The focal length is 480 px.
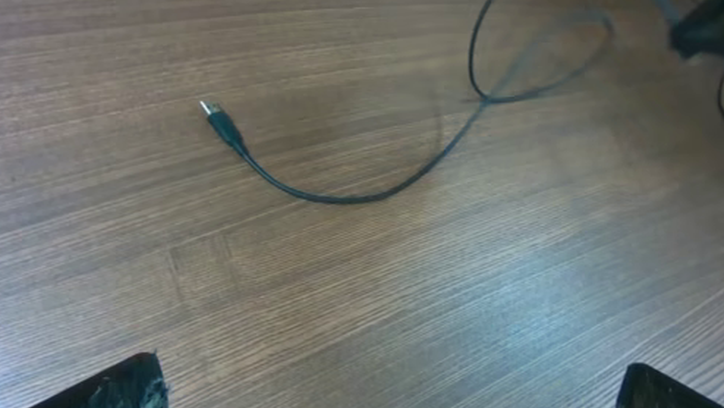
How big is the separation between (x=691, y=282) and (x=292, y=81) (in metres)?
0.458

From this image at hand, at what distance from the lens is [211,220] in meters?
0.351

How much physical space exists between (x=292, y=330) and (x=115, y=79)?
228 millimetres

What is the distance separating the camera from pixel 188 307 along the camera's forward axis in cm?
32.3

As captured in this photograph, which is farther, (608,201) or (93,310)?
(608,201)

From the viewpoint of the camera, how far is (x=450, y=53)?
0.493 meters

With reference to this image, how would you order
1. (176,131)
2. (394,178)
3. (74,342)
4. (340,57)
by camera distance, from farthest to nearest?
(340,57) > (394,178) > (176,131) > (74,342)

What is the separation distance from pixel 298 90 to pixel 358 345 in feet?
0.720

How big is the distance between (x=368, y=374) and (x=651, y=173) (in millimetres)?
410

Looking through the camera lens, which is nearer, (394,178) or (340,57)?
(394,178)

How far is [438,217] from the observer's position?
1.348 feet

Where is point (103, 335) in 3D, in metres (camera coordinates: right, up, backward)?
(-0.159, -0.081, -0.302)

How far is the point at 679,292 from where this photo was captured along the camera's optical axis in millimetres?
468

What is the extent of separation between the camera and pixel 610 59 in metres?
0.583

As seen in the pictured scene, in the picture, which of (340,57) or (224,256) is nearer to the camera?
(224,256)

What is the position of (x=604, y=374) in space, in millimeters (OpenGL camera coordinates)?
(216, -152, -401)

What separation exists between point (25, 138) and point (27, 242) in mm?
74

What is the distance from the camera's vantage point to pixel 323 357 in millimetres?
336

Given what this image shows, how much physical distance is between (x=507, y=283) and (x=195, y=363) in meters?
0.255

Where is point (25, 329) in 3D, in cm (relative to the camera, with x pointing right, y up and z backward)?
(-19.8, -7.4, -29.2)

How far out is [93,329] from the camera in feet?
0.991

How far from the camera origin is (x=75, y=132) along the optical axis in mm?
346

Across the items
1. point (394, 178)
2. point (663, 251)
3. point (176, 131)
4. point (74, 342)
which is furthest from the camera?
point (663, 251)
